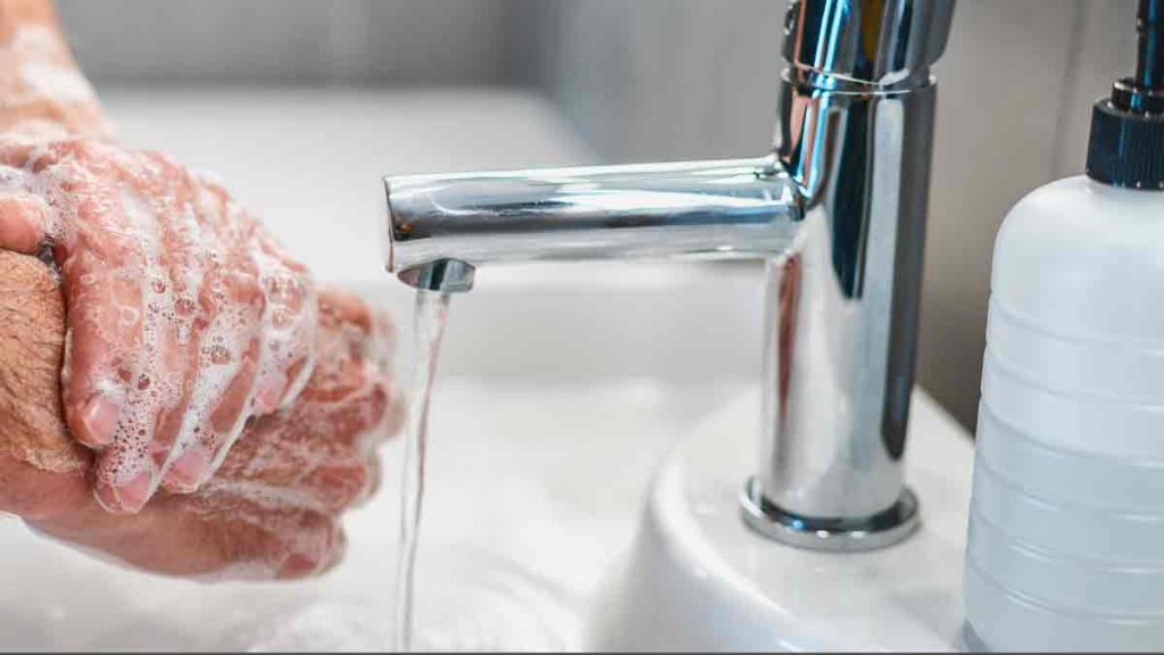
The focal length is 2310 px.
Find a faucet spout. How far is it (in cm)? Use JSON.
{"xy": [588, 215], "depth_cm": 64.0}
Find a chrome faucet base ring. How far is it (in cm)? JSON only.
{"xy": [829, 527], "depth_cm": 71.0}
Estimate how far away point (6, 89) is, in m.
0.837
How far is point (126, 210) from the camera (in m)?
0.629
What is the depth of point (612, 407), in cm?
92.9
